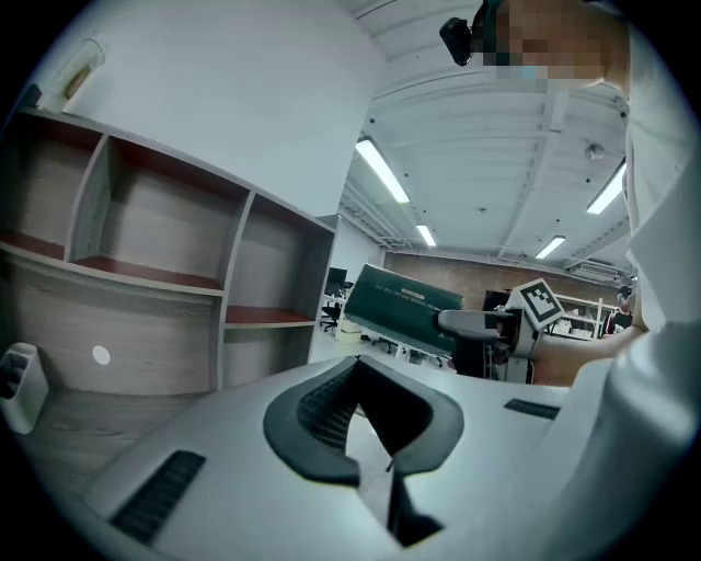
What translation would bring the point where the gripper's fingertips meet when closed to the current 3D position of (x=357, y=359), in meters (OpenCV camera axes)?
(-0.004, -0.001, -0.011)

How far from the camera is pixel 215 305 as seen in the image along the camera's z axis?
1.041 feet

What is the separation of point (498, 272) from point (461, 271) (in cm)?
104.4

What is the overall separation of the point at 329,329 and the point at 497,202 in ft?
12.922

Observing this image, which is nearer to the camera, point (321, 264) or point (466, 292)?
point (321, 264)

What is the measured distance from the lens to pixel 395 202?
3009 mm

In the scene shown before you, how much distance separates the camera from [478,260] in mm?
3927

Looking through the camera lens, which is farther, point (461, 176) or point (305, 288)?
point (461, 176)

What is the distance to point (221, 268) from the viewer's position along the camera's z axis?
0.312m

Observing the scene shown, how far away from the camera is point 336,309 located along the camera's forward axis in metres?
3.375

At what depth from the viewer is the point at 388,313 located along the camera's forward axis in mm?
213

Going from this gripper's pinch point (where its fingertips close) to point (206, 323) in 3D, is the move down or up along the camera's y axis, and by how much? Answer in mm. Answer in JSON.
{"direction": "down", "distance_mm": 67}

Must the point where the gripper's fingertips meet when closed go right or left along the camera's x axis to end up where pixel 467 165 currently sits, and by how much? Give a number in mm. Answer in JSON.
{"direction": "right", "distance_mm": 1469}

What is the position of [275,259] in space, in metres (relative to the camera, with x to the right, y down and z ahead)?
(-0.237, -0.060, 0.484)

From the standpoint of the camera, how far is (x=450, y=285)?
13.913 ft

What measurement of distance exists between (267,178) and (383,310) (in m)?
0.485

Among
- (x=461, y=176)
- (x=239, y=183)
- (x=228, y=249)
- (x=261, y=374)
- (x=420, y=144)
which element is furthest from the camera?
(x=461, y=176)

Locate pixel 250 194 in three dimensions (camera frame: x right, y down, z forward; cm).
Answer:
(-20.5, -17.0, 28.2)

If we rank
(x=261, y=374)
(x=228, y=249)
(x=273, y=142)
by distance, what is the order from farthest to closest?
(x=261, y=374), (x=273, y=142), (x=228, y=249)

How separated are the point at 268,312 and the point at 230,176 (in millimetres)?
355

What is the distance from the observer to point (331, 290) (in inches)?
128.18

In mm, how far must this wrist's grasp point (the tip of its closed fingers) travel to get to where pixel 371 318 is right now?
106

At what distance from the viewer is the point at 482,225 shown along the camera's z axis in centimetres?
280.3

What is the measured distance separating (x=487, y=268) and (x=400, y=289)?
16.718 feet

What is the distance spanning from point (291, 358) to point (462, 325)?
1.757ft

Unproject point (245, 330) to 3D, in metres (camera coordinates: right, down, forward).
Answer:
(-0.320, 0.157, 0.438)

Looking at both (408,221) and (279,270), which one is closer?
(279,270)
